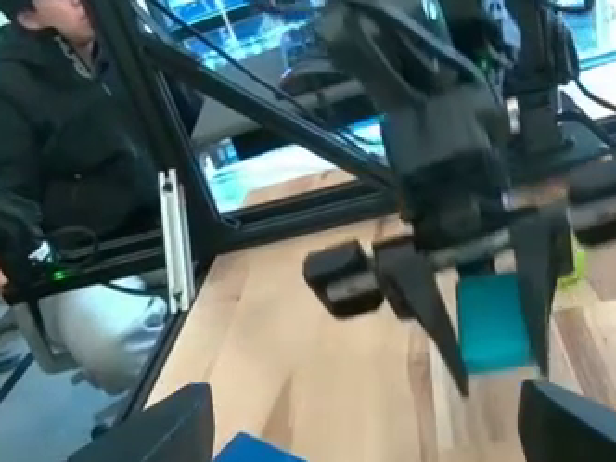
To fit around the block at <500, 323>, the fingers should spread 33 mm.
